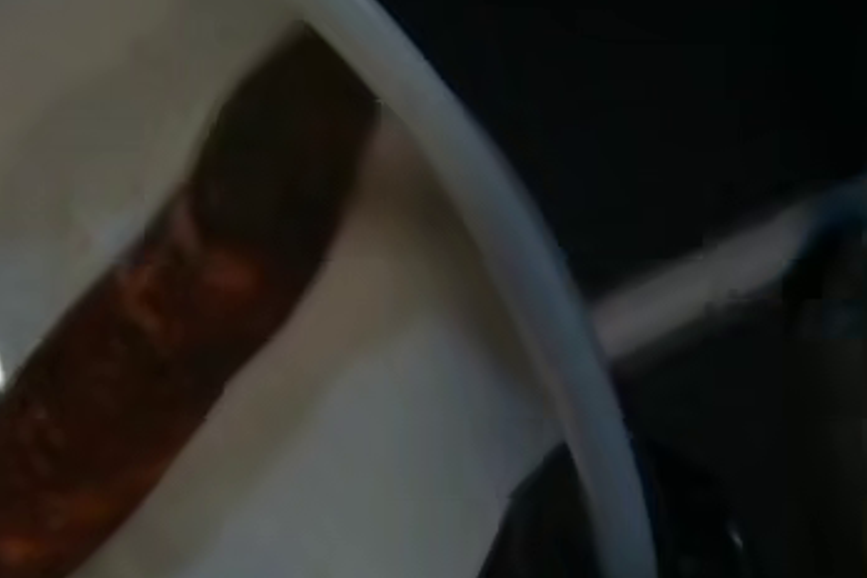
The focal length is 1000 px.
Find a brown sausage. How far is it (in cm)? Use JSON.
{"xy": [120, 384], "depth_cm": 13.6}
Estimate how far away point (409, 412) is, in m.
0.125
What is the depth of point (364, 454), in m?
0.131
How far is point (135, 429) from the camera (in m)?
0.141
